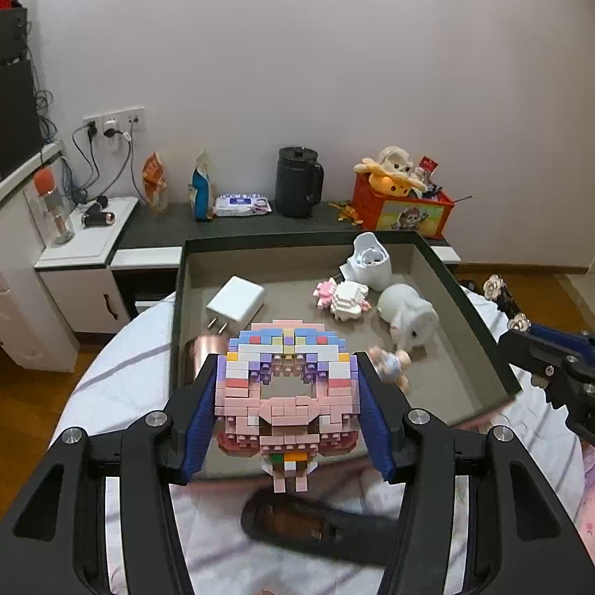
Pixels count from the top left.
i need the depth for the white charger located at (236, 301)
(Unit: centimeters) 28.7 centimeters
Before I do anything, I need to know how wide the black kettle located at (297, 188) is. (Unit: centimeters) 15.8 centimeters
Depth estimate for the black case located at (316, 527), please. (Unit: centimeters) 15.8 centimeters
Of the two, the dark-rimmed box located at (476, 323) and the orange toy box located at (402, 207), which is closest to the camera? the dark-rimmed box
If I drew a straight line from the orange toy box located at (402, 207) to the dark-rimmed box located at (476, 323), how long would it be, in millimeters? 764 millimeters
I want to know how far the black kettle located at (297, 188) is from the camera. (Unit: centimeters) 95.0 centimeters
